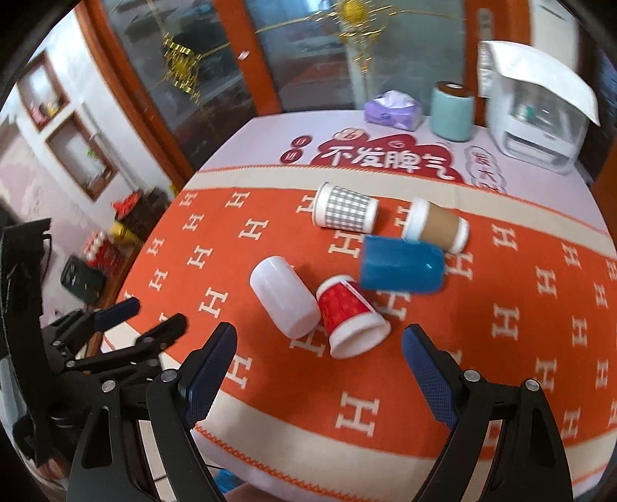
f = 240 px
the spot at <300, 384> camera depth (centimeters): 26.6
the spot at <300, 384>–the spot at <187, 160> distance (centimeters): 135.0
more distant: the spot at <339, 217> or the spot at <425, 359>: spot at <339, 217>
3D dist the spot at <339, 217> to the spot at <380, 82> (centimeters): 57.0
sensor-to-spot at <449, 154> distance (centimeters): 44.4
